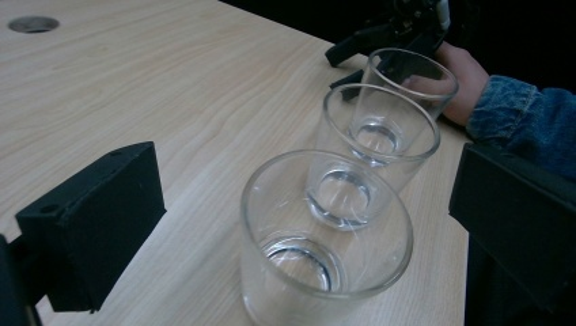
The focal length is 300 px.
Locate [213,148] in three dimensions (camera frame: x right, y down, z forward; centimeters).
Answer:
(-6.6, -1.3, 26.1)

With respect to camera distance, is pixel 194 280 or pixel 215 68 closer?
pixel 194 280

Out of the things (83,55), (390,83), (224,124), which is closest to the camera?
(390,83)

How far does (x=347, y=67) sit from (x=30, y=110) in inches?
14.15

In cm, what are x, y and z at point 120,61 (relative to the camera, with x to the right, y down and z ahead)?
(-19.1, -11.6, 33.4)

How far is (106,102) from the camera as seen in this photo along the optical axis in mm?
281

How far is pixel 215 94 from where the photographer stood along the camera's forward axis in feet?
1.045

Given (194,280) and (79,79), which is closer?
(194,280)

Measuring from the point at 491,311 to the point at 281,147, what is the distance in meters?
0.200

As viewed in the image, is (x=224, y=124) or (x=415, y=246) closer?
(x=415, y=246)

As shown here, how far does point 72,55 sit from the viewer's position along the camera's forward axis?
329mm

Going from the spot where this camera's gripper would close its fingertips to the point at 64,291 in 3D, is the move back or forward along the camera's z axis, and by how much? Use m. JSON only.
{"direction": "back", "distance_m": 0.048}

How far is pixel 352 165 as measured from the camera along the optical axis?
154 mm

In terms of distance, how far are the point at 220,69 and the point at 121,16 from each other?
7.48 inches

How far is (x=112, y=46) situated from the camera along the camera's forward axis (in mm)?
354

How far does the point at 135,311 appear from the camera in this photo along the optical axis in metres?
0.162

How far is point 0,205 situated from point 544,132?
463 millimetres

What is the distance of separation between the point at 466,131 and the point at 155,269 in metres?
0.354

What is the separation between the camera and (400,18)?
1.034 ft

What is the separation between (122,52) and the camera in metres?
0.350

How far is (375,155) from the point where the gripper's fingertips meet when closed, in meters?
0.070

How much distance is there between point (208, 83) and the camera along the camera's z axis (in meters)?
0.331

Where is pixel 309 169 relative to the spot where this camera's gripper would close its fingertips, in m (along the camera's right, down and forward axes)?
(0.007, 0.008, 0.051)

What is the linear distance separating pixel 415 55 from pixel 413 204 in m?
0.133

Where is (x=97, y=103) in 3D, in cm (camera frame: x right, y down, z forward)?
(-18.1, -5.6, 27.7)

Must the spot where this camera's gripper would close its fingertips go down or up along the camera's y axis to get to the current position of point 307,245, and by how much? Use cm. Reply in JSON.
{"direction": "down", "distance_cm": 6.1}

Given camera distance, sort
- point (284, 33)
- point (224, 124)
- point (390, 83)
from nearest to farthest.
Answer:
1. point (390, 83)
2. point (224, 124)
3. point (284, 33)
